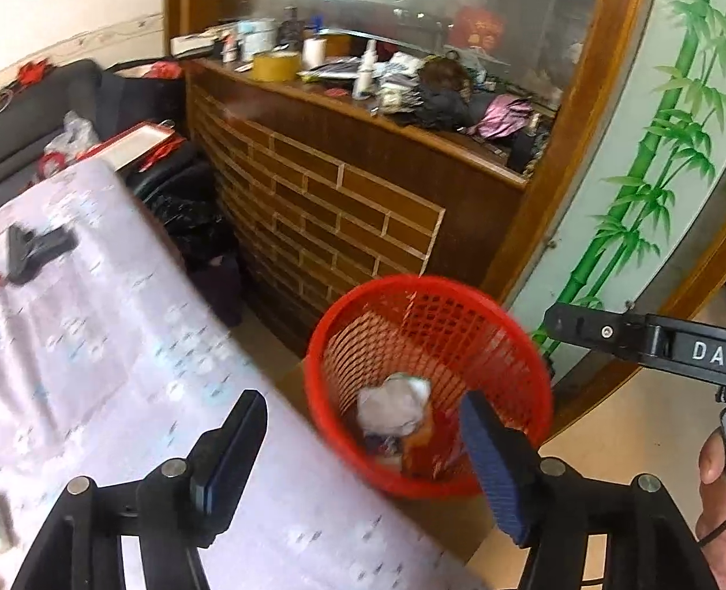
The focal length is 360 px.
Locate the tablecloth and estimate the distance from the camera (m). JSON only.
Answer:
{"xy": [107, 353], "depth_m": 0.272}

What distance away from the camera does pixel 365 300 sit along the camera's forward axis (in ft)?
1.061

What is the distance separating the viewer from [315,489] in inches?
9.06

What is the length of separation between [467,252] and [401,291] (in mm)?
268

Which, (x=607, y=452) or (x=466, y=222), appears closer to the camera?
(x=466, y=222)

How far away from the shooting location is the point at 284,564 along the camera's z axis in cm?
18.8

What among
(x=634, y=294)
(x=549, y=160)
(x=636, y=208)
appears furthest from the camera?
(x=634, y=294)

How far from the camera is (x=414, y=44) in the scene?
0.549 metres

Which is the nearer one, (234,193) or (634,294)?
(634,294)

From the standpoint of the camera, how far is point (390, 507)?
0.771ft

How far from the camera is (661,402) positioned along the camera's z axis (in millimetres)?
1159

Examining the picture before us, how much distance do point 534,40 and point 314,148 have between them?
1.453 ft

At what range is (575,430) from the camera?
3.531 feet

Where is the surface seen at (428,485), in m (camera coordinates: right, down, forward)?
(0.043, 0.125, 0.206)

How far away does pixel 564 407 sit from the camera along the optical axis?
556 mm

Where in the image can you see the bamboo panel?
(684, 122)

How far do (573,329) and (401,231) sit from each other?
475 mm

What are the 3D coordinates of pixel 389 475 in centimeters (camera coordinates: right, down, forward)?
(1.7, 11.7, 20.8)

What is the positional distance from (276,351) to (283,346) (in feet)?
0.103
